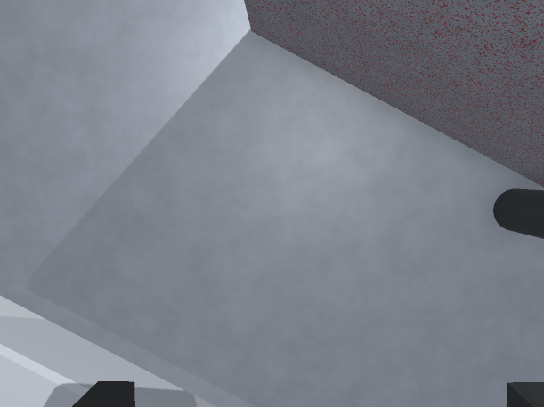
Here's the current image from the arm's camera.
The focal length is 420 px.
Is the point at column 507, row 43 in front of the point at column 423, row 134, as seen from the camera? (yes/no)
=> Yes.
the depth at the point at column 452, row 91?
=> 63.0cm.
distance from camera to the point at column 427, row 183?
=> 87.5cm.
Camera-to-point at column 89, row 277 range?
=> 91.4cm.
